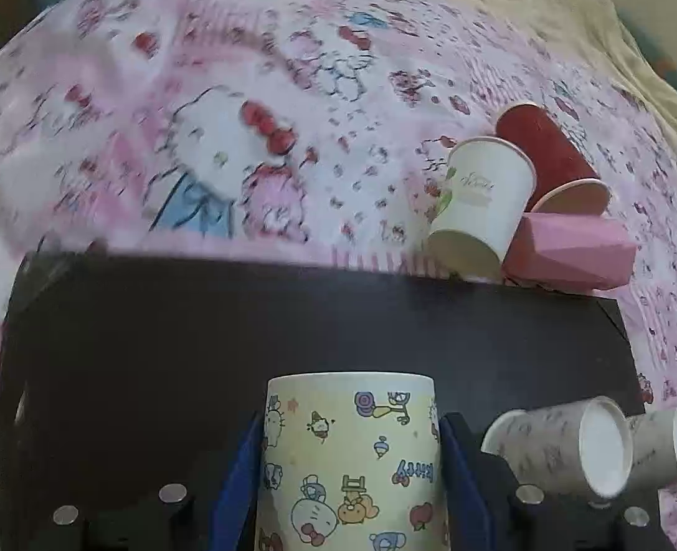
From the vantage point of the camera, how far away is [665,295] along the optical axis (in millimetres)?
334

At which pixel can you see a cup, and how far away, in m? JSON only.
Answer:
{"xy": [351, 493], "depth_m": 0.081}

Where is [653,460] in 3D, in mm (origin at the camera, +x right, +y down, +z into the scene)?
(198, 108, 158)

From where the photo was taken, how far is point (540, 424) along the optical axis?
174 millimetres

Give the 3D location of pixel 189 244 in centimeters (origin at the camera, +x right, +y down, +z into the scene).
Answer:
(-8.6, -2.0, 21.1)

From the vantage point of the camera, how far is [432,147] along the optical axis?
1.080ft

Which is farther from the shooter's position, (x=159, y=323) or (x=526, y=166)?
(x=526, y=166)

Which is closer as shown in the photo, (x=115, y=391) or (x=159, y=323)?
(x=115, y=391)

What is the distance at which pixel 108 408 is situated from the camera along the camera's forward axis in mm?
154

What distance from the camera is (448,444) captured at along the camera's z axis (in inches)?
3.69

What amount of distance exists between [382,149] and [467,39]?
0.340m

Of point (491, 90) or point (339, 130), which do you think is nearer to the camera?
point (339, 130)

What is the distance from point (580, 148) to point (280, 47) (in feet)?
1.299

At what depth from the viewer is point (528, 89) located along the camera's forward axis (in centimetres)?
44.6

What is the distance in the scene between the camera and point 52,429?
138 mm

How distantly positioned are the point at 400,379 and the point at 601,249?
0.864ft

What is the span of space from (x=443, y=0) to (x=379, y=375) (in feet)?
2.572

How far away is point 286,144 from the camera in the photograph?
0.880 ft
